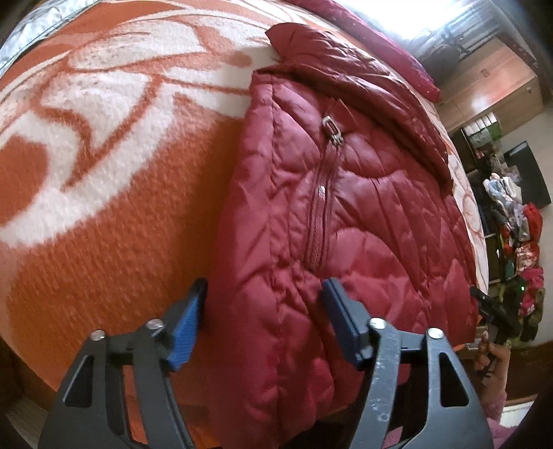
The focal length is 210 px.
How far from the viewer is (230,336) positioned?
0.09 meters

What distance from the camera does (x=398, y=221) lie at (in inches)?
7.16

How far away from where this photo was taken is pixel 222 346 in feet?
0.29

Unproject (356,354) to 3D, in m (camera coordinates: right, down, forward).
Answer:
(0.034, 0.047, 0.063)

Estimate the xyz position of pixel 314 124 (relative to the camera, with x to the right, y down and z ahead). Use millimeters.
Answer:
(44, -93, 176)

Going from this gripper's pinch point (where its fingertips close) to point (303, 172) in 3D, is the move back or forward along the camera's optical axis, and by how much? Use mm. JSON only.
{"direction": "forward", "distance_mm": 22}

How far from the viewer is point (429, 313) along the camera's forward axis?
0.562 ft

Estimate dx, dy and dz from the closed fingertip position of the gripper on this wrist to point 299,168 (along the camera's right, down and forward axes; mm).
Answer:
(24, -76, 19)

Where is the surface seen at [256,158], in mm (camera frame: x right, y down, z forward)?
(-6, -41, 126)

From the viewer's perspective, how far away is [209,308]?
0.10 meters

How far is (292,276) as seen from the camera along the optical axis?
115 mm

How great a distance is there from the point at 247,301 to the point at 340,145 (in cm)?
16.4

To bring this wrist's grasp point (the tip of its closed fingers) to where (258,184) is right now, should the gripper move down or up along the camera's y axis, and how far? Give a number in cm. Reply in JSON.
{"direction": "up", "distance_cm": 5.8}

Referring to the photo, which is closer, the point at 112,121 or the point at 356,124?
the point at 112,121

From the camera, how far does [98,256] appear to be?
4.03 inches

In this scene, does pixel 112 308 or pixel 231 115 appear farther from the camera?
pixel 231 115

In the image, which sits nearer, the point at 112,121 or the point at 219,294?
the point at 219,294

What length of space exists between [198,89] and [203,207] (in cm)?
13.8

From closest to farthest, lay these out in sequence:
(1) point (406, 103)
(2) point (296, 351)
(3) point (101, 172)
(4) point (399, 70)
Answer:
(2) point (296, 351) → (3) point (101, 172) → (1) point (406, 103) → (4) point (399, 70)

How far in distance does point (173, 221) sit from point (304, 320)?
100 millimetres

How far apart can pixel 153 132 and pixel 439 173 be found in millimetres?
460

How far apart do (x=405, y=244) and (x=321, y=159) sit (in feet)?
0.39

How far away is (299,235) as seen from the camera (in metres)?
0.13

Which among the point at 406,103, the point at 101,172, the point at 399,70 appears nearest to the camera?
the point at 101,172

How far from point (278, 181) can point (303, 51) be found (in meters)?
0.22

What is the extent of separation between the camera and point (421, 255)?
0.635 ft

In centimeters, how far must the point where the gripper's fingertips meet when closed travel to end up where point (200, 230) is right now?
5.4
